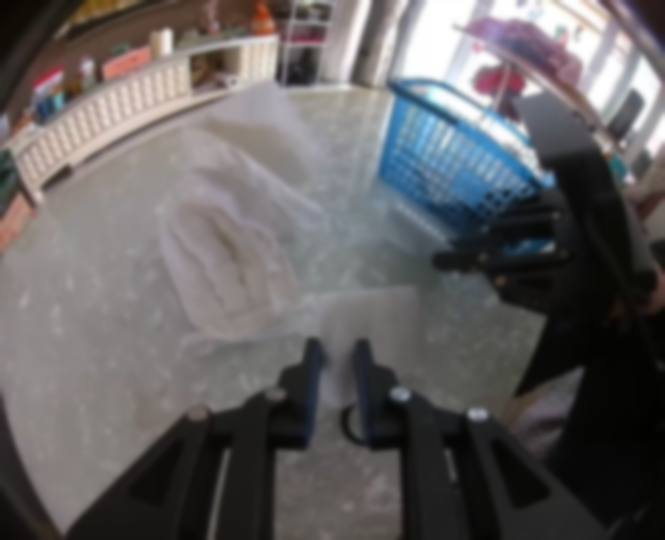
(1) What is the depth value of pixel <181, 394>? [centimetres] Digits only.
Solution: 15.1
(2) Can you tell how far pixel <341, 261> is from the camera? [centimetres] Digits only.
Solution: 23.6
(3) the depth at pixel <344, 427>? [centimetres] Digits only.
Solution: 16.4
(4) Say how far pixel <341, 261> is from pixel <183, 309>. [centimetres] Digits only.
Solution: 14.8
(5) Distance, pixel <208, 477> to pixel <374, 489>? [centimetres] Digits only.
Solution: 15.5
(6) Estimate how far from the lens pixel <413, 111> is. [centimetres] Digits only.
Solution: 20.7
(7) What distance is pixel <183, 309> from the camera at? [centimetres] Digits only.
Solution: 18.3
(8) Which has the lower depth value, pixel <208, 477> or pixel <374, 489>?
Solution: pixel <208, 477>
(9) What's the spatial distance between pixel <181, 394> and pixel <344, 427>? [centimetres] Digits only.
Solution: 12.5
